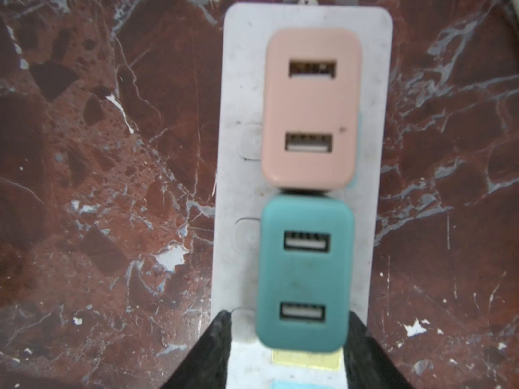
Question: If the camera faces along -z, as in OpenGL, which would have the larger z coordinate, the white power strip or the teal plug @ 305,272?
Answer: the teal plug

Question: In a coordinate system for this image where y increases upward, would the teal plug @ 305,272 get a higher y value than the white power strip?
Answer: no

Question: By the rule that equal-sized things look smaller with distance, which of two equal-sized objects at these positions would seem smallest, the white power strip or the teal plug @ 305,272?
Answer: the white power strip

